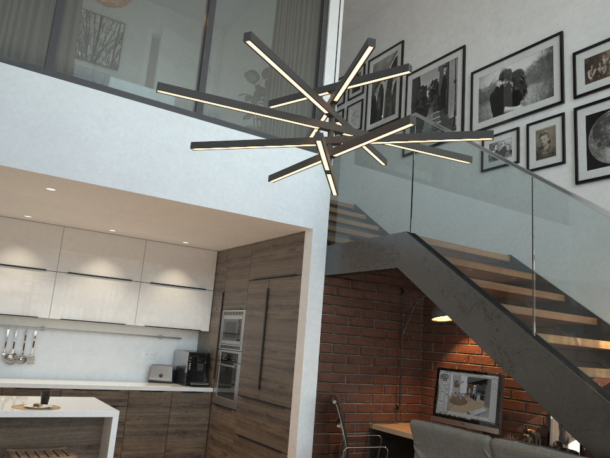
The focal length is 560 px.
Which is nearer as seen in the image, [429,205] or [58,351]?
[429,205]

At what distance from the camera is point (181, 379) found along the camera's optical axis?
6.26 metres

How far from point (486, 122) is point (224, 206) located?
2591 mm

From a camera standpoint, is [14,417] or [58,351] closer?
[14,417]

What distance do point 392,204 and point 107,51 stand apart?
247cm

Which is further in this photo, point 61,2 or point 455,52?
point 455,52

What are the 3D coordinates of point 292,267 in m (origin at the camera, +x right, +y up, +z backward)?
(-0.12, -0.36, -5.18)

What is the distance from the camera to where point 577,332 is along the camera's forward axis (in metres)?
2.95

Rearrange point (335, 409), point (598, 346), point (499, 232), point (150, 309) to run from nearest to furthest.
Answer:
point (598, 346) → point (499, 232) → point (335, 409) → point (150, 309)

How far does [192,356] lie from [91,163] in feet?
9.58

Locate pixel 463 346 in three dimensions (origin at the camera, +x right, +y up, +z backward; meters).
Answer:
(1.43, -1.06, -5.05)

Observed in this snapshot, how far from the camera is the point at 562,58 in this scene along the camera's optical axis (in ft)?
15.3

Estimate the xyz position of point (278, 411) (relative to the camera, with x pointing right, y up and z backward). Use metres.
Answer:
(-0.24, -1.60, -4.96)

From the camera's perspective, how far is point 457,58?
5.73 meters

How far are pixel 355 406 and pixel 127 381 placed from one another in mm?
2726

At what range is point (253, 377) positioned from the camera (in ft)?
17.9

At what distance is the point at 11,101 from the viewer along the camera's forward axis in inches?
150

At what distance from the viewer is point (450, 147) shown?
156 inches

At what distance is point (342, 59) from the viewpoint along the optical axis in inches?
303

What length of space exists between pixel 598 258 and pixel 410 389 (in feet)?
9.34

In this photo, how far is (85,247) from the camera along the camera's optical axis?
19.4ft

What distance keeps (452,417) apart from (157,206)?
3051 millimetres

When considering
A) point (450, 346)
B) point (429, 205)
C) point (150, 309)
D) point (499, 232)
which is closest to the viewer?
point (499, 232)
